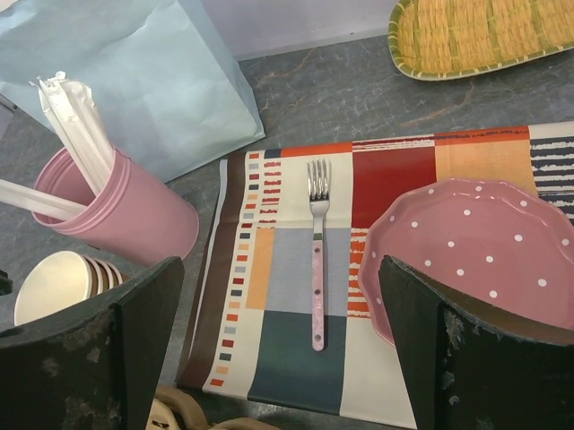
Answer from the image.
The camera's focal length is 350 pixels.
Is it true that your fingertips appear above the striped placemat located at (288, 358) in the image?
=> Yes.
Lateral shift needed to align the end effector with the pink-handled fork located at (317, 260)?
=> 3.8 cm to the right.
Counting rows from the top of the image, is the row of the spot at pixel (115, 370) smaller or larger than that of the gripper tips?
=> Larger.
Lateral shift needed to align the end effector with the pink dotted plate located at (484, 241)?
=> 19.5 cm to the right.
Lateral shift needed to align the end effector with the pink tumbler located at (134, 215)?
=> 15.5 cm to the left.
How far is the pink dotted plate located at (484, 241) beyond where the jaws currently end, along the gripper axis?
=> 11.6 cm.
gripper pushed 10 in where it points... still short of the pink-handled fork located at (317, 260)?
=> No.
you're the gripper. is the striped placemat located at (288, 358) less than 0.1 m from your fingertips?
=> No.
